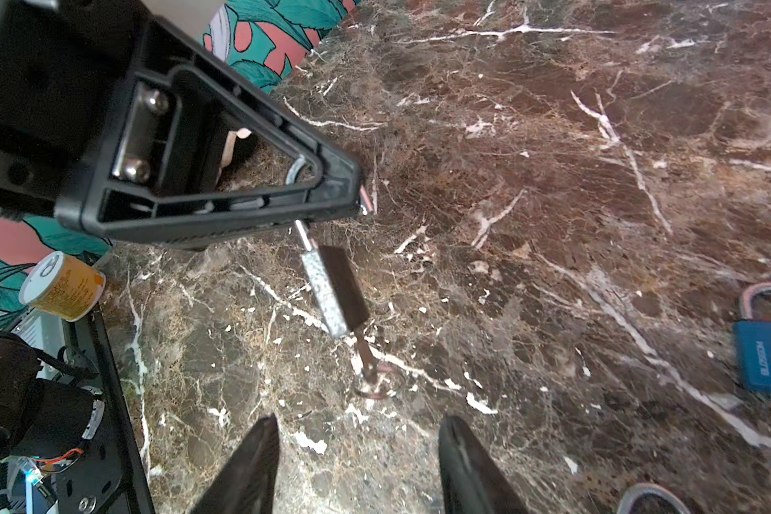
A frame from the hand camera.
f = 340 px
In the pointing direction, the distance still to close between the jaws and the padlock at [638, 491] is 1.7 in.
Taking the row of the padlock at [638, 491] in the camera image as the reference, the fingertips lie above it.
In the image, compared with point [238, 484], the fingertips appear higher.
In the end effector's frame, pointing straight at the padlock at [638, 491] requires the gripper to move down.
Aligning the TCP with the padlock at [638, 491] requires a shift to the right.
